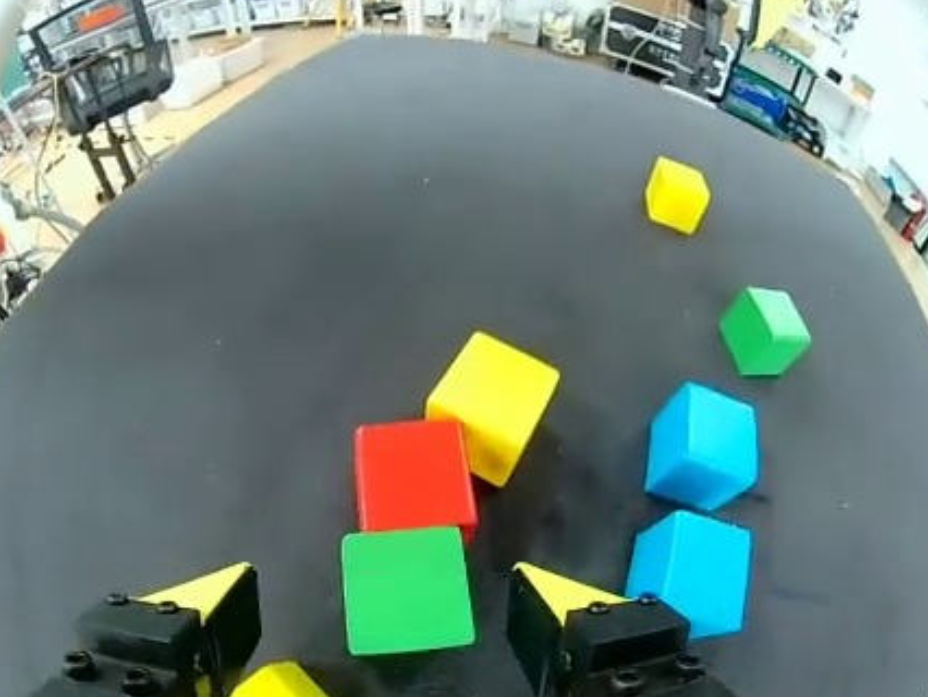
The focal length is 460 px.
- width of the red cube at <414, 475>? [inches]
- 1.2 in
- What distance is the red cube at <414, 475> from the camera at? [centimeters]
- 11.9 cm
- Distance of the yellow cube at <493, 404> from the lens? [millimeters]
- 129 mm
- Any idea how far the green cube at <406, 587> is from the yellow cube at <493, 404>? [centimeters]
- 5.6 cm
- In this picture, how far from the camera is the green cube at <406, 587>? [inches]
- 4.1 in
